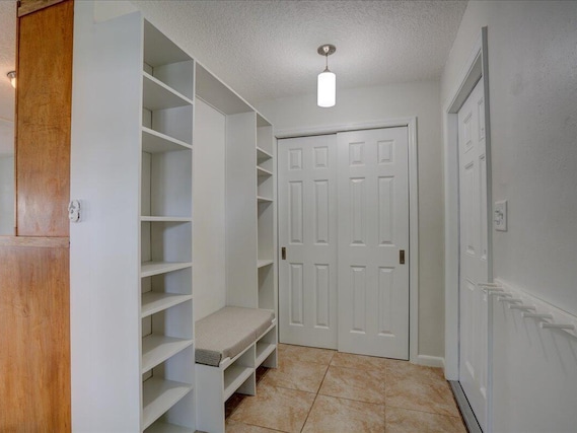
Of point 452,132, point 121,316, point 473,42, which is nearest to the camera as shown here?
point 121,316

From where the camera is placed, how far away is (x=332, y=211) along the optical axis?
285 centimetres

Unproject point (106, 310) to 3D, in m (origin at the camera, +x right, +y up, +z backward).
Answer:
(-0.83, -0.43, -1.35)

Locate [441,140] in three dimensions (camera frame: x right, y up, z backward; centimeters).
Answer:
(129, 64, -246)

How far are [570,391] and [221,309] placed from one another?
2.14m

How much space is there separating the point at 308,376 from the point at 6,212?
260 inches

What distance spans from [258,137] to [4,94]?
2.45 m

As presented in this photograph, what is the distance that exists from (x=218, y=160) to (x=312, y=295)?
1567 millimetres

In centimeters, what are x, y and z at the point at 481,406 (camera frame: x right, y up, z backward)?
(114, -112, -172)

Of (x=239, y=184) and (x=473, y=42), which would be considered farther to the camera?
(x=239, y=184)

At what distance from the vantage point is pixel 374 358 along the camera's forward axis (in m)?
2.66

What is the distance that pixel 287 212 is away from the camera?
299 centimetres

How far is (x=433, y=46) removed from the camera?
2.06 meters

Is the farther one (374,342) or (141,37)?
(374,342)

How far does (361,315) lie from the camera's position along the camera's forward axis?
2738 mm

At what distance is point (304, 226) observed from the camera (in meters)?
2.94

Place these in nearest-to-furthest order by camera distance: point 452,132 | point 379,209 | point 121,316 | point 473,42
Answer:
point 121,316, point 473,42, point 452,132, point 379,209

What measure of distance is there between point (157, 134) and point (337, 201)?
5.82 ft

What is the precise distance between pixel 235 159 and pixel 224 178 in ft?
0.63

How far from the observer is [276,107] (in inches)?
118

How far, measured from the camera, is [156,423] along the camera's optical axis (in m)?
1.67

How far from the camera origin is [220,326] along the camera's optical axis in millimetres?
2057
